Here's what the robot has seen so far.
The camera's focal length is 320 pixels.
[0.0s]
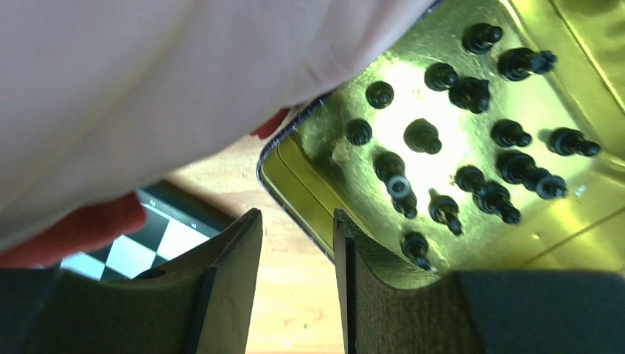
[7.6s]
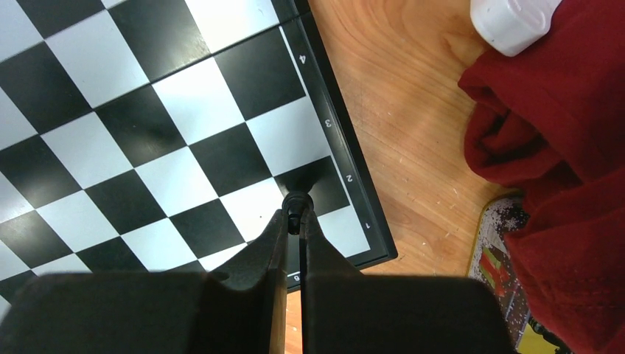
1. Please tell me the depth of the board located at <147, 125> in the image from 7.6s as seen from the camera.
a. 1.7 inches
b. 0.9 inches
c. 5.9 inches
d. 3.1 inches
c. 5.9 inches
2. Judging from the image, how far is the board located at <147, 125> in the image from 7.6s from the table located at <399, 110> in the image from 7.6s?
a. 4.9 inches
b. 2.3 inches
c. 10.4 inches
a. 4.9 inches
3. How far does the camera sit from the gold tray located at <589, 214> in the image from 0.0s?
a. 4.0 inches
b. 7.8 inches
b. 7.8 inches
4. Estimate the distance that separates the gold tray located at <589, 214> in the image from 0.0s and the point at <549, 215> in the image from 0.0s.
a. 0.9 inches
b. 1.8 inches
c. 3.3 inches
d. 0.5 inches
a. 0.9 inches
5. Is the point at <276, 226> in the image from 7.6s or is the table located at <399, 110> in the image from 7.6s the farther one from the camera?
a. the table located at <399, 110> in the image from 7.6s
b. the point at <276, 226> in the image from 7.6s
a. the table located at <399, 110> in the image from 7.6s
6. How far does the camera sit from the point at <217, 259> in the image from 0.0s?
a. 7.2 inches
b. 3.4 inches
b. 3.4 inches
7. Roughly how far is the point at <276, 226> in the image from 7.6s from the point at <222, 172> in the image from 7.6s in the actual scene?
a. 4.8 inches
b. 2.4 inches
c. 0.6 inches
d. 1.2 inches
b. 2.4 inches
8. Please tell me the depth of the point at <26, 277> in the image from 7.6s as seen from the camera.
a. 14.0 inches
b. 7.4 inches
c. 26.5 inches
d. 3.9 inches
b. 7.4 inches
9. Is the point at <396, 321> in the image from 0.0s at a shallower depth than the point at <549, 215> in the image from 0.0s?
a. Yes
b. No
a. Yes
